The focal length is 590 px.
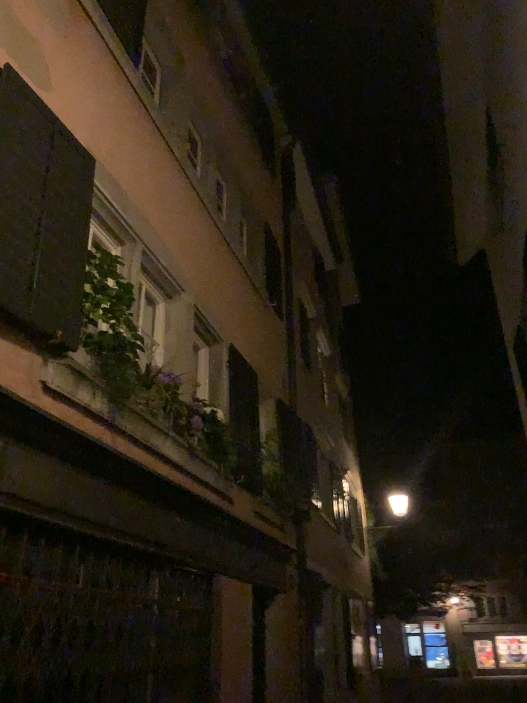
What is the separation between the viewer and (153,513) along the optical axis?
3.78m

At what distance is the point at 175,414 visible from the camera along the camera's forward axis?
4.22 m

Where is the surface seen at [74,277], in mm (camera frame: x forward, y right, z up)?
(3195, -1025, 364)

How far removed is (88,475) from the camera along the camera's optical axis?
3133 millimetres

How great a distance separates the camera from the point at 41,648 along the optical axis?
273cm

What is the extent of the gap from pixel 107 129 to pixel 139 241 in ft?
2.76

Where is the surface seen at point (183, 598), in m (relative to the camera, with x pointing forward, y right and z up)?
(4.21, -0.56, -1.82)

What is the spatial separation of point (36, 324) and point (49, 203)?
0.71 m

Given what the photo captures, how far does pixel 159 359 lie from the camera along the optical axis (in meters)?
5.00

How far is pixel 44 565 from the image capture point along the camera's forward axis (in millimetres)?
2963

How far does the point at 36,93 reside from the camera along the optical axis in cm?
326

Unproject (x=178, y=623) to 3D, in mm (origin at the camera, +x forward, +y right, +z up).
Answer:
(4074, -583, -1937)

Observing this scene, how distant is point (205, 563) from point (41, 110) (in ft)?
11.0

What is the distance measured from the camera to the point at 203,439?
4.57 metres

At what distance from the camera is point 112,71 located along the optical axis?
459cm
